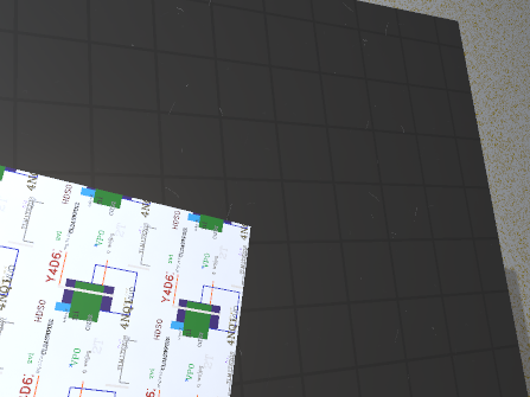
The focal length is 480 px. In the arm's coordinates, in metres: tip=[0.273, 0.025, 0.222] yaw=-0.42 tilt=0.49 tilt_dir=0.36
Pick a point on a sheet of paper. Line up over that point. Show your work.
Sheet of paper: pixel (21, 299)
Going straight down, the gripper lands at: (62, 356)
Gap right in the image ≈ -0.029 m
Gap up in the image ≈ 0.041 m
Image right, in the arm's axes = (cos(yaw), sin(yaw)) = (cos(-0.42), sin(-0.42)) = (0.913, -0.408)
Image up, in the arm's axes = (-sin(yaw), cos(yaw)) = (0.408, 0.913)
Move = gap right × image right + gap up × image up = -0.029 × (0.913, -0.408) + 0.041 × (0.408, 0.913) = (-0.010, 0.049) m
Goal = tip + move = (0.273, 0.025) + (-0.010, 0.049) = (0.263, 0.074) m
Distance to move = √((-0.010)² + 0.049²) = 0.050 m
Lined up to begin with (within 0.02 m)? 0.050 ≥ 0.02, so no
